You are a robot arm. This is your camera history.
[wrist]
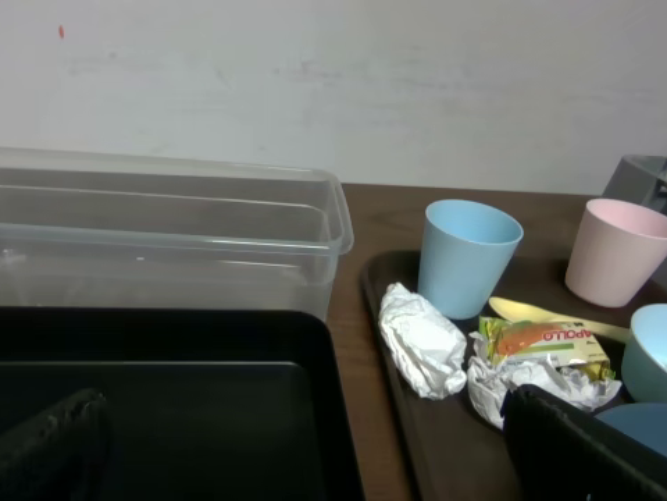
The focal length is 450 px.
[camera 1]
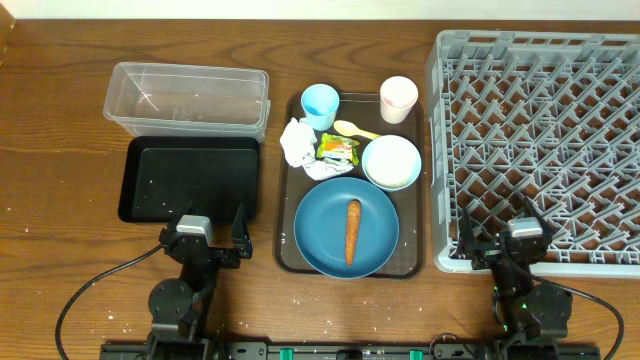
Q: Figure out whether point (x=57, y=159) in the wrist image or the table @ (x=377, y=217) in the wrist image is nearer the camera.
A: Point (x=57, y=159) in the wrist image
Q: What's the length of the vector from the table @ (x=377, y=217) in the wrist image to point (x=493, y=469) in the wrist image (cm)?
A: 32.6 cm
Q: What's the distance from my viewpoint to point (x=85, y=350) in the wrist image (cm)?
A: 29.7 cm
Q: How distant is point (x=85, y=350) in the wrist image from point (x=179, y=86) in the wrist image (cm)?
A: 35.9 cm
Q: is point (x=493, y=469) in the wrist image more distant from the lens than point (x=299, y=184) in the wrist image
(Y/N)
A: N
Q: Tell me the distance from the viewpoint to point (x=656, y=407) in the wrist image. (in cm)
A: 27.0 cm
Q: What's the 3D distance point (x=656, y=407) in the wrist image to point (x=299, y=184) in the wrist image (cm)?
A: 28.8 cm
